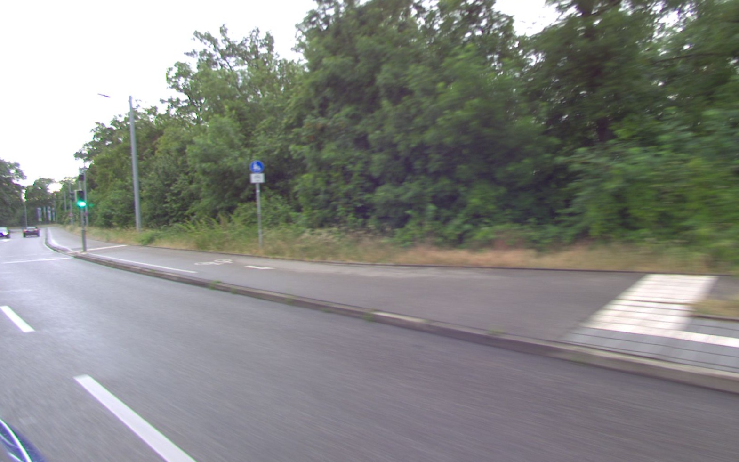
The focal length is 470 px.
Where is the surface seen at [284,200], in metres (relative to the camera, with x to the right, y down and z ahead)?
(-3.57, -1.27, 20.03)

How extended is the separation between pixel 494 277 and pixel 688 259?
11.3ft

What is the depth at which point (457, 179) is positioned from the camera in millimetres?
13231

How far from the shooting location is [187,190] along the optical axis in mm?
24344

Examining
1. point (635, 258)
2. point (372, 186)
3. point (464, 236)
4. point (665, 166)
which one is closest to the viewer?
point (635, 258)

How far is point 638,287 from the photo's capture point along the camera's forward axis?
6.83 m

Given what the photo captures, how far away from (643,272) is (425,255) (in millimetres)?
4582

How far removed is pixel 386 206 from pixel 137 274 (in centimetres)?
758

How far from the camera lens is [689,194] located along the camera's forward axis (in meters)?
8.67

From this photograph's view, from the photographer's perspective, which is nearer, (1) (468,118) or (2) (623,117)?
(1) (468,118)

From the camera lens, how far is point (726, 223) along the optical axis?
8.04 metres

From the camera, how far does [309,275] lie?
10636mm

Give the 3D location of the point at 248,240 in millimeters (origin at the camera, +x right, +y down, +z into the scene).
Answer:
(-4362, 333, 17267)

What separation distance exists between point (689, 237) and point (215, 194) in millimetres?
18087

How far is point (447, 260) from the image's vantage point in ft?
34.3

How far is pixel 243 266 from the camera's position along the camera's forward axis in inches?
515

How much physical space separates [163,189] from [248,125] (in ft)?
27.8

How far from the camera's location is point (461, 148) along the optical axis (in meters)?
12.3

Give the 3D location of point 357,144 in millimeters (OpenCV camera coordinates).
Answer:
(-414, -2852, 15921)

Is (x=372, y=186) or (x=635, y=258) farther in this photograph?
(x=372, y=186)

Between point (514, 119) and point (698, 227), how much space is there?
648 cm

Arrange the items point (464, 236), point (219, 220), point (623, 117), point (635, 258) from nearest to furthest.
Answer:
point (635, 258), point (464, 236), point (623, 117), point (219, 220)

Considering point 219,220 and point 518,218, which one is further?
point 219,220
